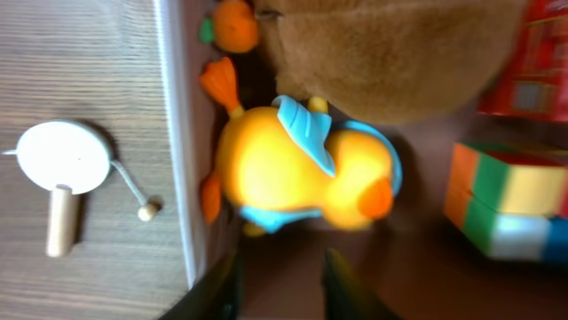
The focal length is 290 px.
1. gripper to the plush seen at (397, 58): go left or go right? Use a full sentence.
Relative to the end effector, the plush seen at (397, 58) falls on the right.
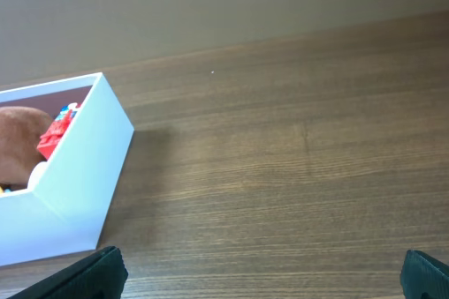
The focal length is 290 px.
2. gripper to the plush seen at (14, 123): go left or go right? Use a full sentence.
Relative to the end effector, the plush seen at (14, 123) falls on the left.
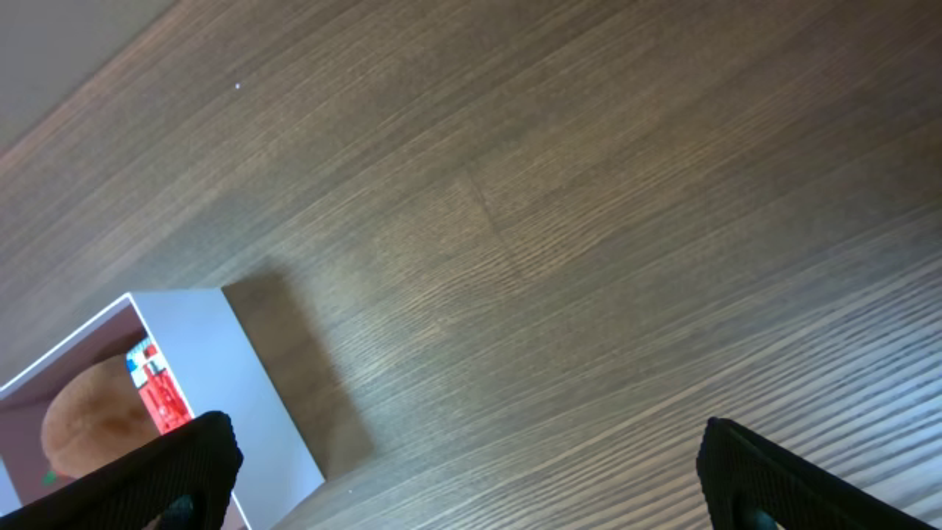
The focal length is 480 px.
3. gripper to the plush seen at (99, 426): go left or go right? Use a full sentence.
Relative to the end effector, the plush seen at (99, 426) falls on the left.
